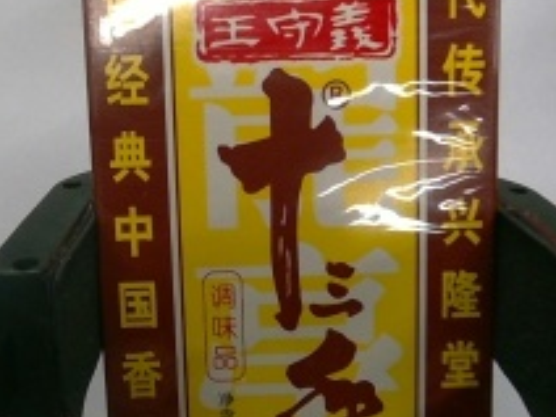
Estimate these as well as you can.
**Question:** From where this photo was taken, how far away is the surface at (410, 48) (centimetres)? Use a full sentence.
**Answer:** In this image, the depth of the surface at (410, 48) is roughly 7.4 cm.

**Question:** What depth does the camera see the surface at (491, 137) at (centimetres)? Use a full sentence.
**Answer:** Seen from the camera, the surface at (491, 137) lies at a depth of 7.7 cm.

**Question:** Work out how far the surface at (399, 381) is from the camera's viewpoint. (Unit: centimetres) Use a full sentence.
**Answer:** The surface at (399, 381) appears at a camera distance of 8.1 cm.

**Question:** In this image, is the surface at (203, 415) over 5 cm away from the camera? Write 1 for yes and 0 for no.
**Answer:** 1

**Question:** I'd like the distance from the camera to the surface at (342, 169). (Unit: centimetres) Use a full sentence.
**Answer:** The camera sees the surface at (342, 169) at a depth of 7.5 cm.

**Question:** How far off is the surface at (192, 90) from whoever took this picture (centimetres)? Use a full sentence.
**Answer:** The distance from the camera to the surface at (192, 90) is 7.3 cm.

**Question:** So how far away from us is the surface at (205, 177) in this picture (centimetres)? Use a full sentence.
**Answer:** Measured from the camera, the surface at (205, 177) is 7.5 cm away.

